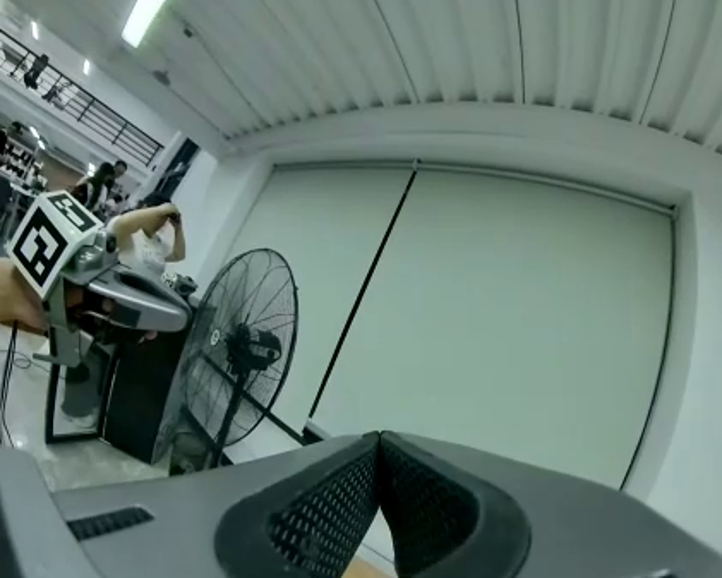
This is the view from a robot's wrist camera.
**pixel (x=312, y=210) vs pixel (x=240, y=163), which is further away
Answer in a sentence.**
As for pixel (x=312, y=210) and pixel (x=240, y=163), the farther away is pixel (x=240, y=163).

**Would you say pixel (x=537, y=304) or pixel (x=345, y=301) is farther from the camera? Answer in a sentence.**
Checking pixel (x=537, y=304) against pixel (x=345, y=301), the farther from the camera turns out to be pixel (x=345, y=301).

**Find the depth of pixel (x=506, y=297). Answer in a sentence.**
From the lens, pixel (x=506, y=297) is about 1.24 metres away.

**Is pixel (x=378, y=158) or pixel (x=580, y=139) the nearer one? Answer in a sentence.**
Depth-wise, of pixel (x=378, y=158) and pixel (x=580, y=139), the nearer is pixel (x=580, y=139).

**need distance pixel (x=312, y=210) to pixel (x=240, y=163)
Answer in a sentence.**
Between pixel (x=312, y=210) and pixel (x=240, y=163), the distance is 1.48 metres.

